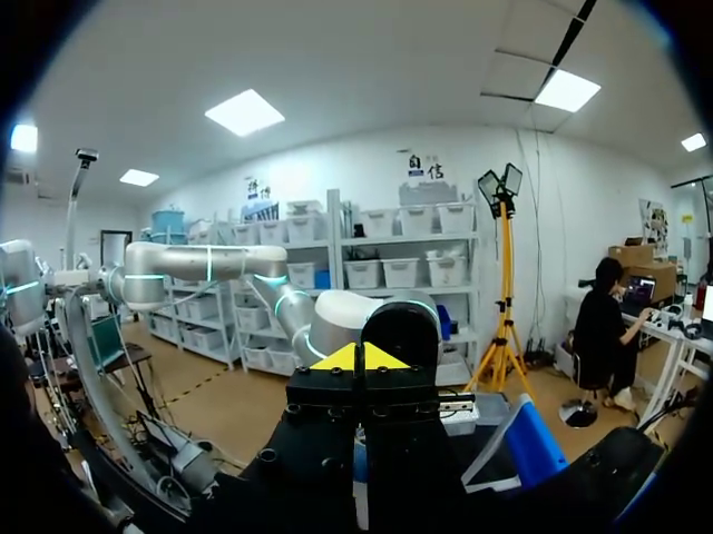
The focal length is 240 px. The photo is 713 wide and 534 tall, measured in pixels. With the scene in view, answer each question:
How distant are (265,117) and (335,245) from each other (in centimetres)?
144.6

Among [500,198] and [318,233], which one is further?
[318,233]

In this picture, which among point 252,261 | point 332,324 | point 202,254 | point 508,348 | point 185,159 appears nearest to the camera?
point 332,324

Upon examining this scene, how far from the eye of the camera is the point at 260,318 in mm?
2184

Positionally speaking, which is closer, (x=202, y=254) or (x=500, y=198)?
(x=202, y=254)

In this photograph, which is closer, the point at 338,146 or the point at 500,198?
the point at 500,198

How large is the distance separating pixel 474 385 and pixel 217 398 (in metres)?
2.305

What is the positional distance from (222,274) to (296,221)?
1.559 meters

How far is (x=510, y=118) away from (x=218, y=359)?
171.88 inches

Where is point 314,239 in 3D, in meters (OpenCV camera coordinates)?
(-0.418, -0.178, 2.074)

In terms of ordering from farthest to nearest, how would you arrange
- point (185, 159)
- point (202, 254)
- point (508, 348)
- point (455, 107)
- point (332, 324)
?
point (185, 159), point (455, 107), point (508, 348), point (202, 254), point (332, 324)

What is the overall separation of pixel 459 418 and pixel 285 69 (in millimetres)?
2153

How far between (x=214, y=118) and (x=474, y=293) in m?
3.003

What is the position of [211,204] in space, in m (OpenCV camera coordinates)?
(-2.203, -0.815, 2.875)

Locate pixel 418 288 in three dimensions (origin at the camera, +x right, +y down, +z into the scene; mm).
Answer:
(446, 228, 1803)

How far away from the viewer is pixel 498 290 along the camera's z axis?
2.066 meters

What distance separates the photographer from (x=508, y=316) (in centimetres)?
158.8

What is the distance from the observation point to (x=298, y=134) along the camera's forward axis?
2.339 metres

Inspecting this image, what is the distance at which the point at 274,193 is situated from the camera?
2626 mm

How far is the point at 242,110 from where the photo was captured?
1.632 m

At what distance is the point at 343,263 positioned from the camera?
1.938m

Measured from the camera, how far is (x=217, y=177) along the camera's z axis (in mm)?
2857

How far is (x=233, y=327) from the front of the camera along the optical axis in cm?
246.1
